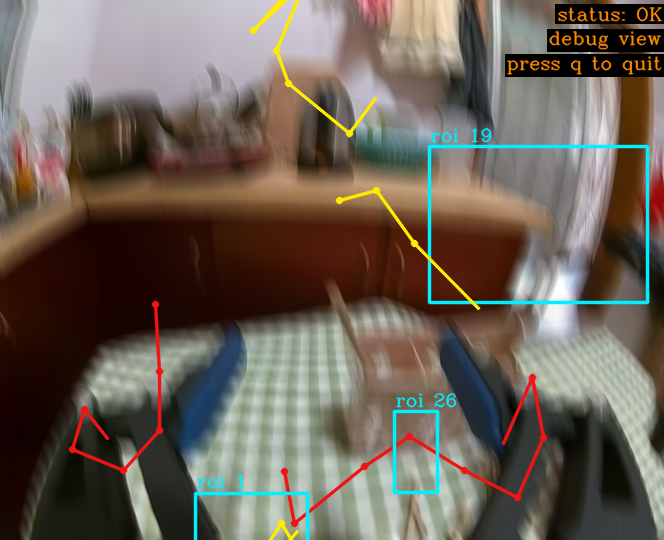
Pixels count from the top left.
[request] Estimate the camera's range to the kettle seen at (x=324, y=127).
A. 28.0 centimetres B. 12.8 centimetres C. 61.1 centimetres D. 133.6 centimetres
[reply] C. 61.1 centimetres
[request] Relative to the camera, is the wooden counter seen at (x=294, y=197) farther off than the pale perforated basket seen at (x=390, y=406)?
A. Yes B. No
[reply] A. Yes
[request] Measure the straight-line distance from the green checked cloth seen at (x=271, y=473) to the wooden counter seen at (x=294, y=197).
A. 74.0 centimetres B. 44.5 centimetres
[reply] B. 44.5 centimetres
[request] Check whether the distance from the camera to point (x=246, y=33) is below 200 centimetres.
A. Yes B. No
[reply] A. Yes
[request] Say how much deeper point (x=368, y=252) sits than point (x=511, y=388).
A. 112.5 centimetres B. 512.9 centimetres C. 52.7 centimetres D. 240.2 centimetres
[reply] C. 52.7 centimetres
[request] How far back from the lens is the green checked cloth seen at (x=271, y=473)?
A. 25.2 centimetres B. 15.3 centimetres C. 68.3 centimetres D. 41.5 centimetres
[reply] A. 25.2 centimetres
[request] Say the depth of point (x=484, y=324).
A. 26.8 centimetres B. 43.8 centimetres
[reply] A. 26.8 centimetres
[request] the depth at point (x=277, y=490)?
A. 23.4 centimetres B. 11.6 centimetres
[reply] A. 23.4 centimetres
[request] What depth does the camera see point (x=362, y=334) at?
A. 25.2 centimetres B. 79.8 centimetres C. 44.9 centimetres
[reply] A. 25.2 centimetres
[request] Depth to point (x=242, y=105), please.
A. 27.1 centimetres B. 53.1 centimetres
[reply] B. 53.1 centimetres
